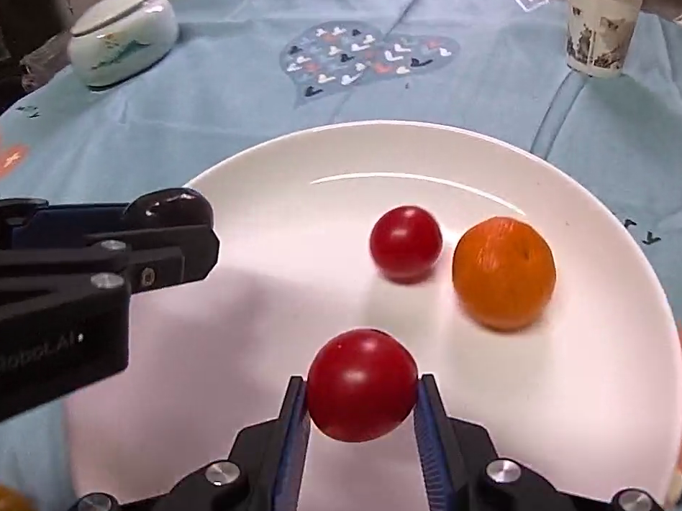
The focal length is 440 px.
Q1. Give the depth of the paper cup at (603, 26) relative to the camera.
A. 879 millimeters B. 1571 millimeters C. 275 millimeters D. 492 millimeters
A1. C.

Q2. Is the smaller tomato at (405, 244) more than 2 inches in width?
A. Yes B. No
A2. B.

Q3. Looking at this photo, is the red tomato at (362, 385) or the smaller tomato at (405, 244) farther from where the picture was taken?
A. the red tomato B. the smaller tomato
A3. B.

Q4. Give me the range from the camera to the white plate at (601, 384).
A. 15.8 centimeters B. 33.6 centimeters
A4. A.

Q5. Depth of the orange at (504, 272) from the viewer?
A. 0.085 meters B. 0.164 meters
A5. B.

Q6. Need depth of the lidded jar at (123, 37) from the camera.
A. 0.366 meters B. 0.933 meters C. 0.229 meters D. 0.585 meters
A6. A.

